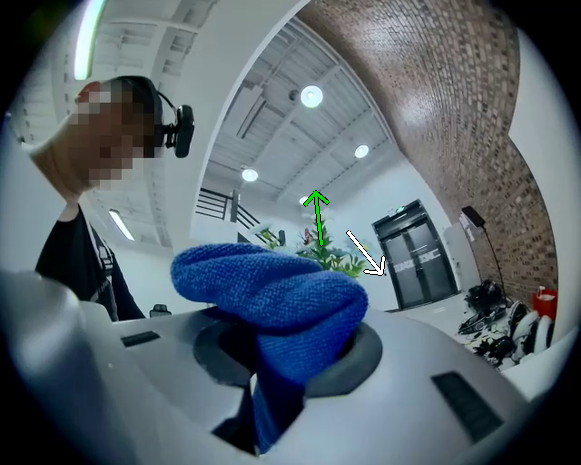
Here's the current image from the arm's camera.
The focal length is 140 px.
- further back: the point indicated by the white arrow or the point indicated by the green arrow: the point indicated by the green arrow
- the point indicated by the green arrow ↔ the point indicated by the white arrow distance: 4.99 metres
